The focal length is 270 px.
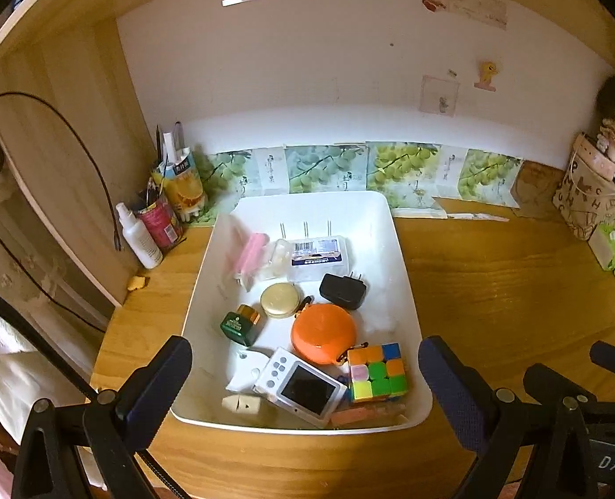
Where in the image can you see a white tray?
[403, 274]

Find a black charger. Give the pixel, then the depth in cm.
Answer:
[342,291], 34.3 cm

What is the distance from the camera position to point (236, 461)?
21.9 cm

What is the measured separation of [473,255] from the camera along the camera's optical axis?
36.3cm

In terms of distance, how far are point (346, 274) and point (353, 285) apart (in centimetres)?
2.6

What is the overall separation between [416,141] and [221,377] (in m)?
0.477

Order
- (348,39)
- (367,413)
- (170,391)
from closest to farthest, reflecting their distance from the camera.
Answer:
(170,391) → (367,413) → (348,39)

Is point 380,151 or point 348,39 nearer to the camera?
point 348,39

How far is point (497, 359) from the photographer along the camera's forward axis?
0.251 meters

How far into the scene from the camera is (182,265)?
42.6 cm

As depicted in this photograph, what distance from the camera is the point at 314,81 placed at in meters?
0.372

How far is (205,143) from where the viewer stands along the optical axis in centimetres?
45.9

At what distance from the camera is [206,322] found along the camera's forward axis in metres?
0.302

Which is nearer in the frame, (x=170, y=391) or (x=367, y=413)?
(x=170, y=391)

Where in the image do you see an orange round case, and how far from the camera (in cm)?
(324, 334), 28.7 cm

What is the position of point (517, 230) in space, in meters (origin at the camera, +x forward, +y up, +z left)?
(0.404, 0.041, -0.398)

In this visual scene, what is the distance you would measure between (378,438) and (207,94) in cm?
54.9

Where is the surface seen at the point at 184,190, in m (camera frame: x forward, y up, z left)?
(0.440, 0.107, 0.217)

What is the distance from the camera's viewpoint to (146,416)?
61 millimetres

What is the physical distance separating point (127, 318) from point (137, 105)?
1.265ft
